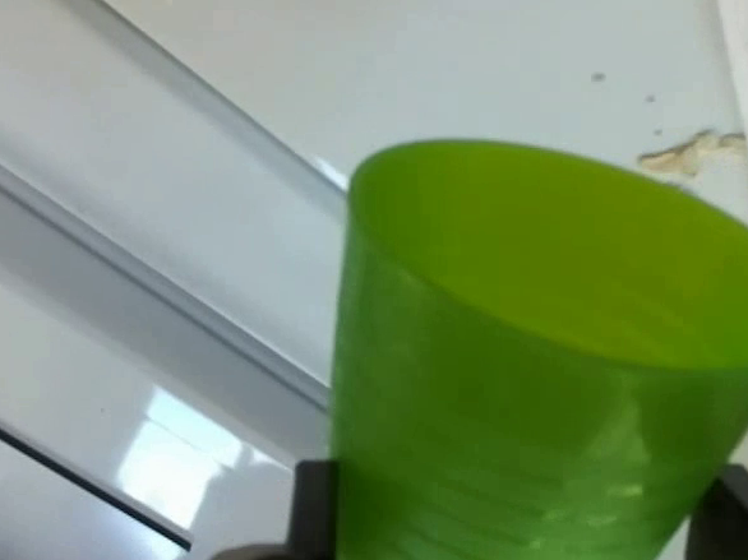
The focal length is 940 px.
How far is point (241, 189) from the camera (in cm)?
31.3
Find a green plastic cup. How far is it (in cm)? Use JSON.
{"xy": [548, 457], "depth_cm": 12.7}
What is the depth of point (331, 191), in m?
0.305
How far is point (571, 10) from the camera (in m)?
0.229
